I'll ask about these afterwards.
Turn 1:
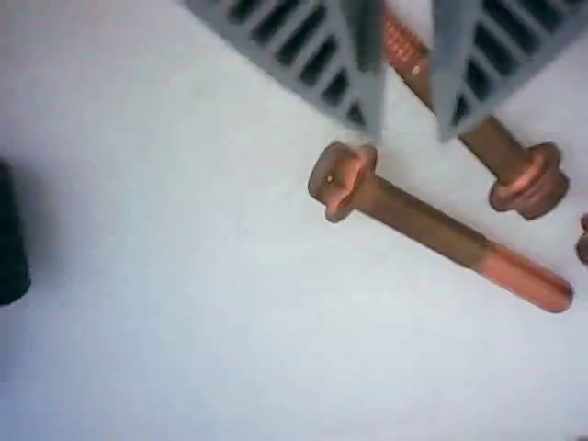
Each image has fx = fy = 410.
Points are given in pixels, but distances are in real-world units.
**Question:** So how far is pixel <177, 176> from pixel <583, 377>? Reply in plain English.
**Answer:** 9.2 inches or so.

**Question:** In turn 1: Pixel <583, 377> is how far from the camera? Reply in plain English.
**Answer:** Its depth is about 7.5 inches.

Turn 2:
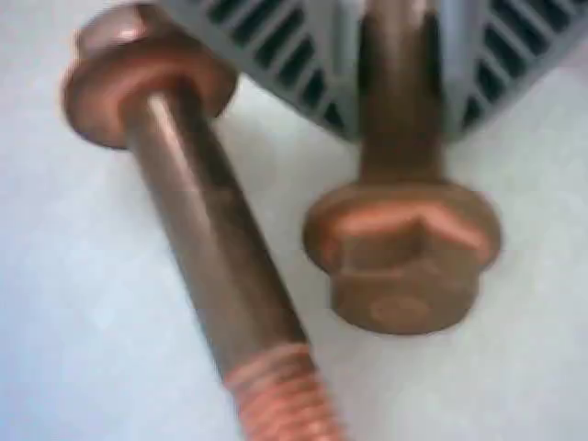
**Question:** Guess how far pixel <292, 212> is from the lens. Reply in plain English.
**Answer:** Around 5.6 inches.

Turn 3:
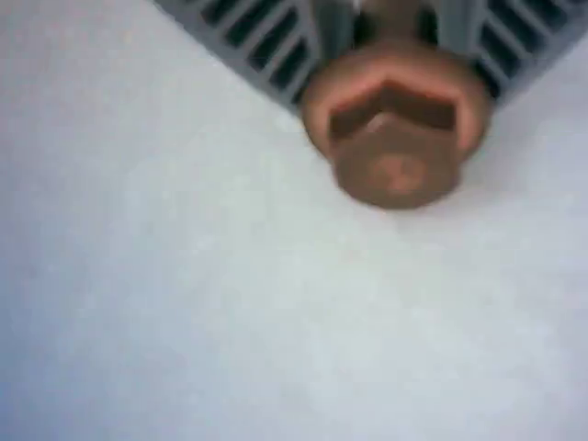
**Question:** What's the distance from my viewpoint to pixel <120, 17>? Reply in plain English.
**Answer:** About 4.6 inches from the camera.

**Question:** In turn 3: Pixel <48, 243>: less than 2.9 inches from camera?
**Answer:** no

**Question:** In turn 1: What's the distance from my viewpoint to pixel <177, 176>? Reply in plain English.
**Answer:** Pixel <177, 176> sits about 9.8 inches away.

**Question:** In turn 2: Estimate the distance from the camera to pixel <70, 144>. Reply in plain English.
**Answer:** Close to 5.3 inches.

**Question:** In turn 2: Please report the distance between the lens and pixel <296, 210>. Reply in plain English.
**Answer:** Roughly 5.5 inches.

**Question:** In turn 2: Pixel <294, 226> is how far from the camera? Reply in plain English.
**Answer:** Maybe 5.6 inches.

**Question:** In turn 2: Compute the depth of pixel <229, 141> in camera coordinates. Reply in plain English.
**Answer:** It's about 5.2 inches away.

